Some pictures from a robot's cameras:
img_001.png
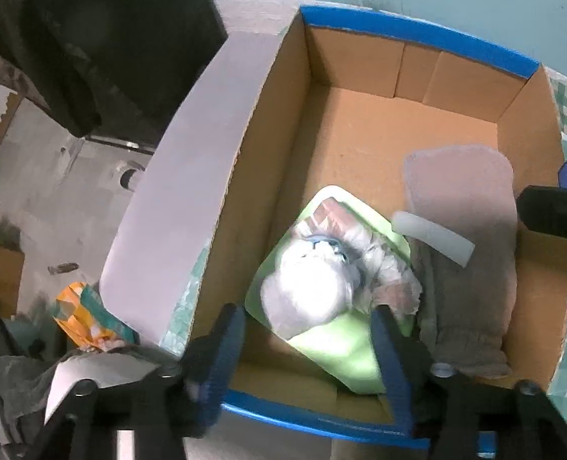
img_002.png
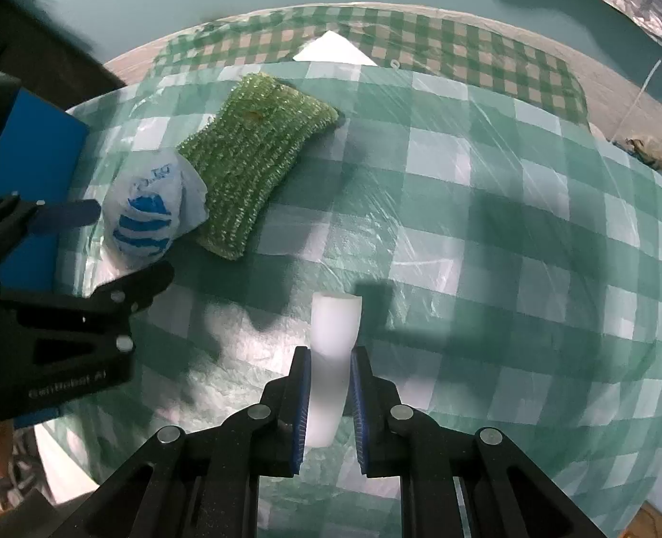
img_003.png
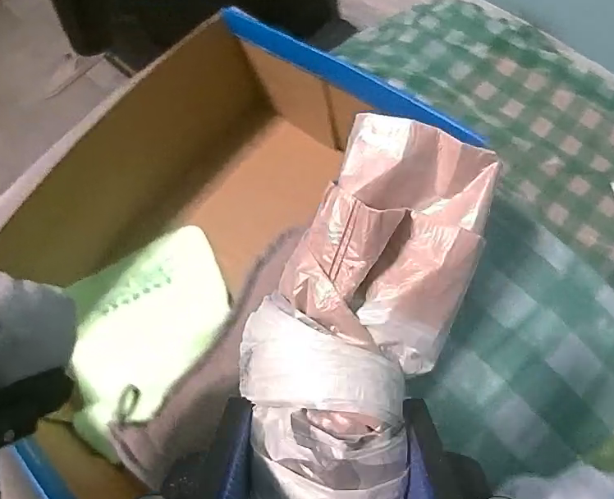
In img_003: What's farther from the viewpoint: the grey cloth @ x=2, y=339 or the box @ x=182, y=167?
Between the grey cloth @ x=2, y=339 and the box @ x=182, y=167, the more distant from the lens is the box.
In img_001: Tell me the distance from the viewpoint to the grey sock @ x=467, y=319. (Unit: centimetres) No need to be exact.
The grey sock @ x=467, y=319 is at a depth of 18 centimeters.
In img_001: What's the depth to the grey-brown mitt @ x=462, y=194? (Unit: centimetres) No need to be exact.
Measured from the camera, the grey-brown mitt @ x=462, y=194 is 22 centimeters away.
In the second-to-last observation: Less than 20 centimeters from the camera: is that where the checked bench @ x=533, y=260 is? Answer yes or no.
Yes
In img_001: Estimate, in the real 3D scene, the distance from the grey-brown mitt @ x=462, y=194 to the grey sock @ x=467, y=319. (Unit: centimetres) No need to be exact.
The real-world distance between the grey-brown mitt @ x=462, y=194 and the grey sock @ x=467, y=319 is approximately 11 centimeters.
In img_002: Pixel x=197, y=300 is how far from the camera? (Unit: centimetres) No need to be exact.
Pixel x=197, y=300 is at a depth of 16 centimeters.
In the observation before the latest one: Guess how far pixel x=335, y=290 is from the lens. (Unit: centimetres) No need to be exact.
Pixel x=335, y=290 has a depth from the camera of 14 centimeters.
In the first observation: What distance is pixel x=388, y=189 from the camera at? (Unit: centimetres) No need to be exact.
The z-distance from the camera to pixel x=388, y=189 is 27 centimeters.
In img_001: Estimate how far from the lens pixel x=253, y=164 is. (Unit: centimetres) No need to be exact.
The distance between the lens and pixel x=253, y=164 is 21 centimeters.
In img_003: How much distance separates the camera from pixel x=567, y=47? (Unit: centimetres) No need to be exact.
The distance from the camera to pixel x=567, y=47 is 75 centimeters.
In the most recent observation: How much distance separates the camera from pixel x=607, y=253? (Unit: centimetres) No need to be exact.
The z-distance from the camera to pixel x=607, y=253 is 64 centimeters.
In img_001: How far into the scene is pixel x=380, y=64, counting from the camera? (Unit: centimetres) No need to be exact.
Pixel x=380, y=64 appears at a camera distance of 25 centimeters.
